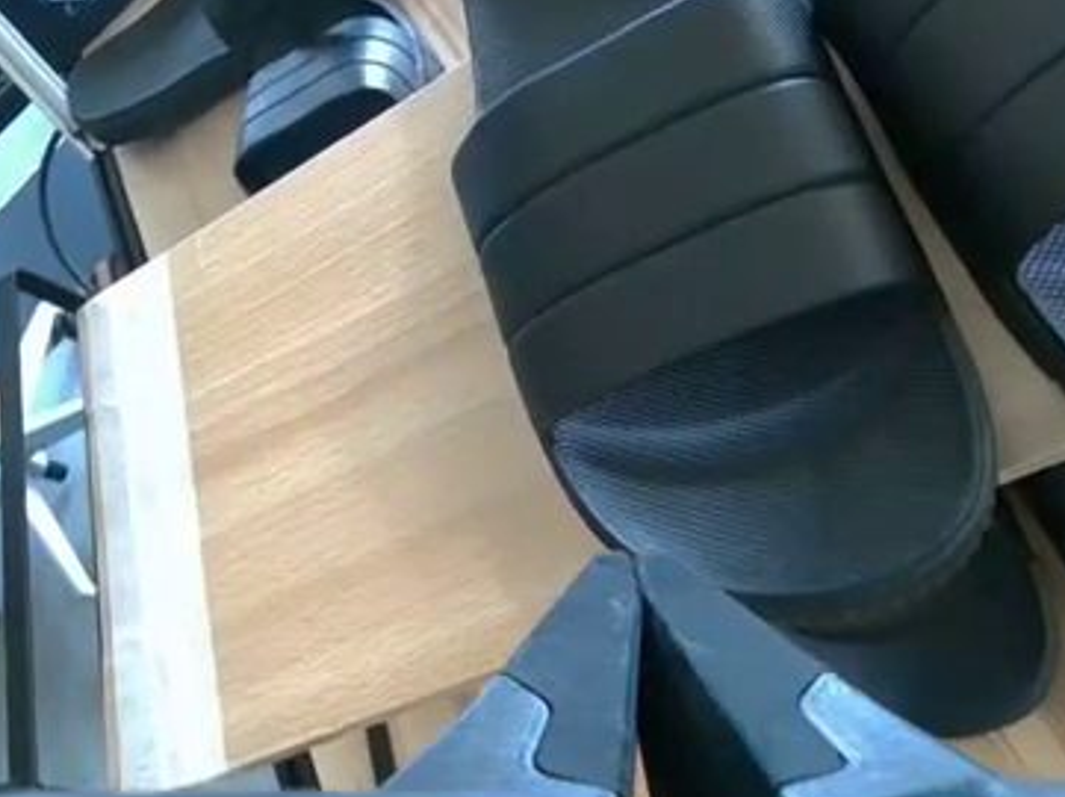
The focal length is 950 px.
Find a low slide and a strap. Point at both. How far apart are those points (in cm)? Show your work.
Low slide: at (744, 370), depth ~ 22.6 cm
Strap: at (724, 39), depth ~ 20.2 cm
Gap in the image plane ~ 7.0 cm
Depth gap = 22.6 - 20.2 = 2.4 cm
Distance = sqrt(gap in the image plane**2 + depth gap**2) = sqrt(7.0**2 + 2.4**2) = 7.4 cm
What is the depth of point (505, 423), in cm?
27.4
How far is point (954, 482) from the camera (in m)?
0.20
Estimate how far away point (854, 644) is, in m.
0.33
